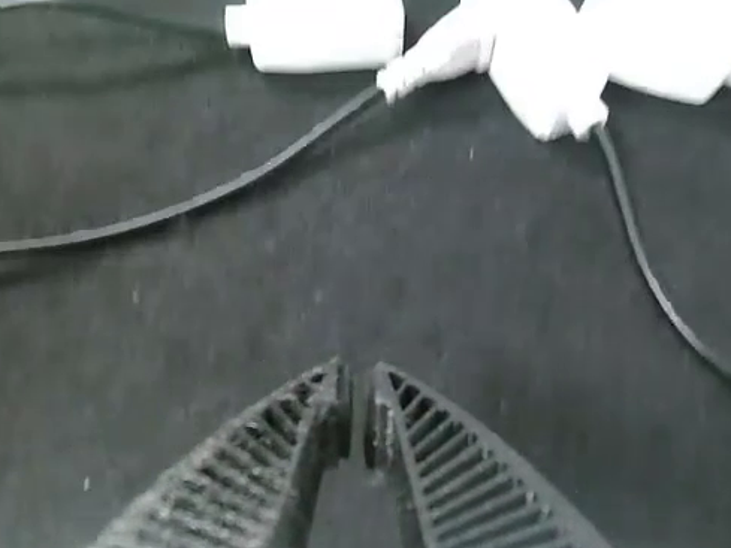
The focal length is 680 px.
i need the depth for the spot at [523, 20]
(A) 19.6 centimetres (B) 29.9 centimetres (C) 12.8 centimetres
(A)
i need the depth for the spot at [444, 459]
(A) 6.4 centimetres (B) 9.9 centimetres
(B)
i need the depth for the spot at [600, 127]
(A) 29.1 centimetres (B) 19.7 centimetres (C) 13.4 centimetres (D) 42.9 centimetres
(B)
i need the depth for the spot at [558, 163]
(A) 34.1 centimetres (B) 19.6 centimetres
(B)
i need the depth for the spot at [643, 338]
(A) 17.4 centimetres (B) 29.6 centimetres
(A)
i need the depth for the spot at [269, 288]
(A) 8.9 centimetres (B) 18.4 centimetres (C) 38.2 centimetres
(B)
